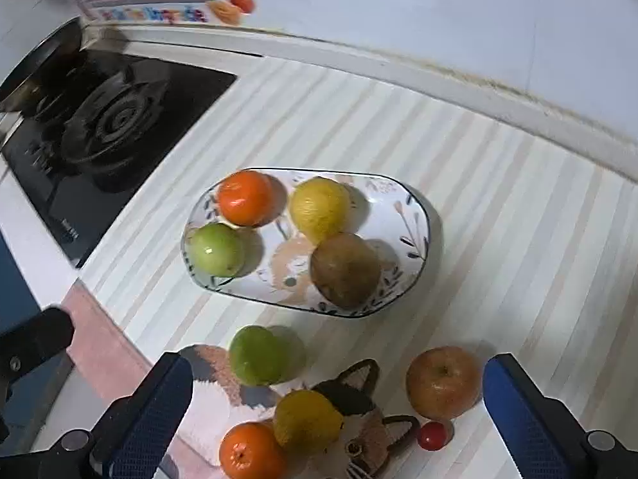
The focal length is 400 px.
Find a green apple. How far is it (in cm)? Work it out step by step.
Position in the image: (259, 355)
Edge pixels: (229, 355), (289, 355)
Span in the image = 289 - 229 = 60 px
Physical span ≈ 5.5 cm
Depth = focal length * physical span / span in the image = 400 * 5.5 / 60 = 36.7 cm
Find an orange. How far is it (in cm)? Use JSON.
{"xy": [252, 453], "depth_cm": 29.9}
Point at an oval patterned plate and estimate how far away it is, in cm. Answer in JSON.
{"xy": [419, 224], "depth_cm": 38.1}
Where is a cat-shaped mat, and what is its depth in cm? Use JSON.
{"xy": [365, 433], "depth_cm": 33.0}
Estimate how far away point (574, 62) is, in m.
0.315
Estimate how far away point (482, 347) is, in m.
0.339
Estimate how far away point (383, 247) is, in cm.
39.8
